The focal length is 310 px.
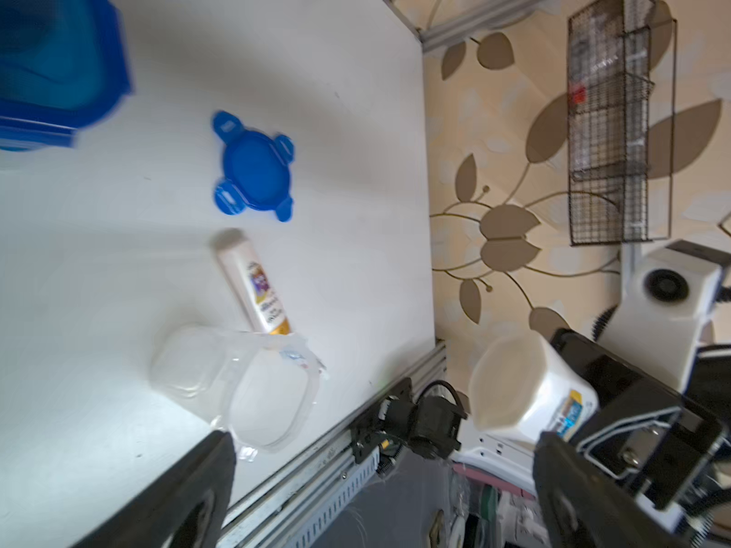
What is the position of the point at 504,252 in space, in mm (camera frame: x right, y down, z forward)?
(334, -48, 712)

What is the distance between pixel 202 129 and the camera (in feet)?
1.06

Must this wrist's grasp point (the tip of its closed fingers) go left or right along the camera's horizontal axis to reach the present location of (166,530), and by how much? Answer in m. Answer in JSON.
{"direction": "left", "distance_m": 0.050}

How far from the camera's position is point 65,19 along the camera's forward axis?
14.1 centimetres

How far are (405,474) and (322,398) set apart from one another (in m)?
0.33

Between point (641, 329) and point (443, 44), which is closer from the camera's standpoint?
point (641, 329)

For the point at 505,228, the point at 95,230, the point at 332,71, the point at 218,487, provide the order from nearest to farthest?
1. the point at 218,487
2. the point at 95,230
3. the point at 332,71
4. the point at 505,228

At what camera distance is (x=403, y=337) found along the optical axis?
25.38 inches

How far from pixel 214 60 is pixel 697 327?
0.47 meters

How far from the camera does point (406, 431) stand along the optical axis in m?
0.53

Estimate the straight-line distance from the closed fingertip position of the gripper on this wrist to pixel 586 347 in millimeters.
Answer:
202

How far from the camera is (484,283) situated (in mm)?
748

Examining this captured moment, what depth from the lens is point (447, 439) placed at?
1.597 ft

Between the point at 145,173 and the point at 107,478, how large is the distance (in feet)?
0.80

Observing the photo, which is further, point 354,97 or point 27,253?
point 354,97

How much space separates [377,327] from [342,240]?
0.567ft

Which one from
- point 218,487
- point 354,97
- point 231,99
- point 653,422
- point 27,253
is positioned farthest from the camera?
point 354,97

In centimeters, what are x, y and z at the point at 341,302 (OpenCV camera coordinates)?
(-3.7, 4.3, 48.9)

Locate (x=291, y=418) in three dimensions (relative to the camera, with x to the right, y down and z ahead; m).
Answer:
(-0.061, 0.112, 0.257)

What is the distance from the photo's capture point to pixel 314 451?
1.449 ft

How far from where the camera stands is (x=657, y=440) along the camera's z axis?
0.18 metres

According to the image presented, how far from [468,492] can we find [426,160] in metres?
0.93

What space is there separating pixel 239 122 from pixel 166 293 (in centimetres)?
18.8

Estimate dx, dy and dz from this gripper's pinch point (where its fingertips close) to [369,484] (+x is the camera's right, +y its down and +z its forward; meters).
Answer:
(0.002, 0.300, 0.449)

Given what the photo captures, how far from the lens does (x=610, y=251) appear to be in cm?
58.6

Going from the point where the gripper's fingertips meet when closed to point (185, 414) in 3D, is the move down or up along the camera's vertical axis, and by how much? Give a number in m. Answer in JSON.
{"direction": "down", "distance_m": 0.079}
